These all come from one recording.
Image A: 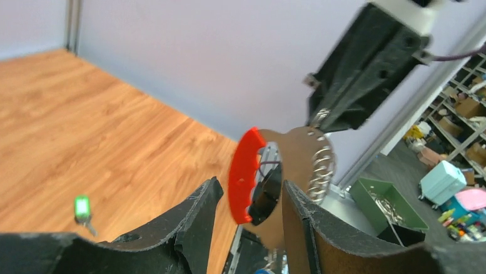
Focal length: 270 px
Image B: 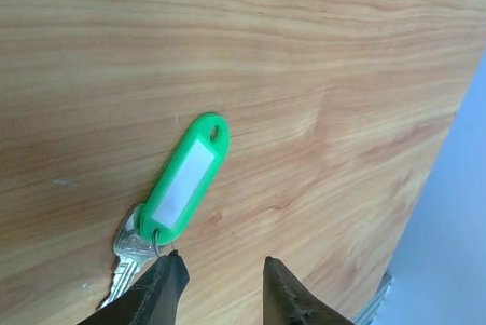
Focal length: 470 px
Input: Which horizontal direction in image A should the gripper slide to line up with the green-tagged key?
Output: left
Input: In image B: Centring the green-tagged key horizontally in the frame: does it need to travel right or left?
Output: right
